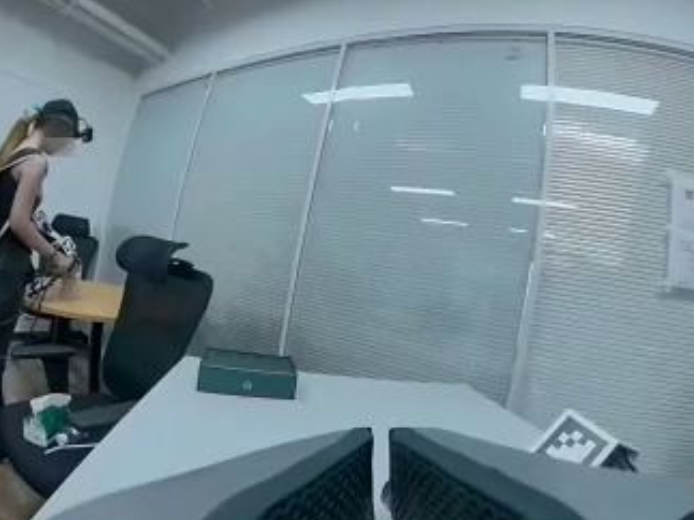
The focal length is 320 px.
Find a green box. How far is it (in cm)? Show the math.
Position in the image: (246, 370)
Edges: (197, 369), (296, 380)
Size in the image = √((296 - 197)² + (380 - 369)²) = 100 px
Real size ≈ 23.6 cm
Depth = focal length · real size / size in the image = 320 · 23.6 / 100 = 75.5 cm
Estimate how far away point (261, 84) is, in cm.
177.8
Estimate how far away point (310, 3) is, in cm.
168.9
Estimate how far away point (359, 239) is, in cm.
146.2
